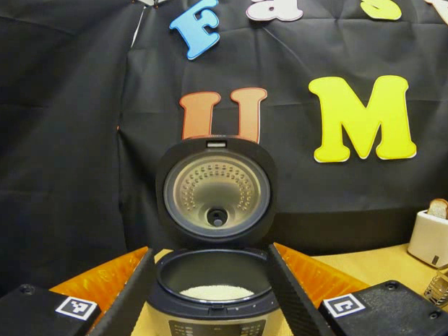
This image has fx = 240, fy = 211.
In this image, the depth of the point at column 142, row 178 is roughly 0.809 meters.
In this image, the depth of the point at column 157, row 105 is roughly 0.791 meters.
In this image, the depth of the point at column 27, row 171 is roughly 0.550 meters.
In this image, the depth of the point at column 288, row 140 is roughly 0.654 meters.
